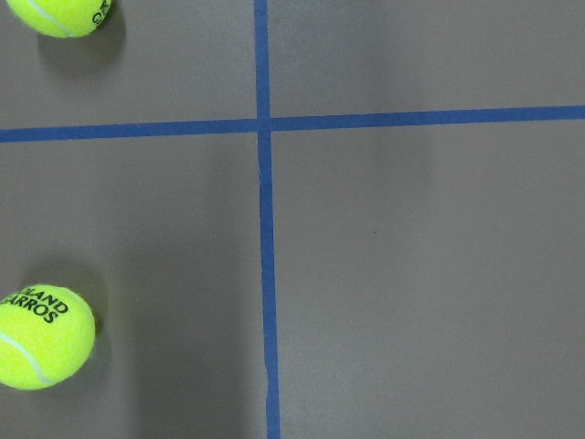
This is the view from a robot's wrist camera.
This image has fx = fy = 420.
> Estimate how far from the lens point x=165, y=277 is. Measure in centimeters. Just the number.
32.2
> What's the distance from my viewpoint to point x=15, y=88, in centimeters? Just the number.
32.3
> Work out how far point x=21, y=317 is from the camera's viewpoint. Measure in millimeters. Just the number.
264
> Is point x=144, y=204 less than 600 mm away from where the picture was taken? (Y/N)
Y
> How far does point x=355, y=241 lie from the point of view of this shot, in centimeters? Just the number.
31.9
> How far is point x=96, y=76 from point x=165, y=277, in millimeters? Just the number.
163
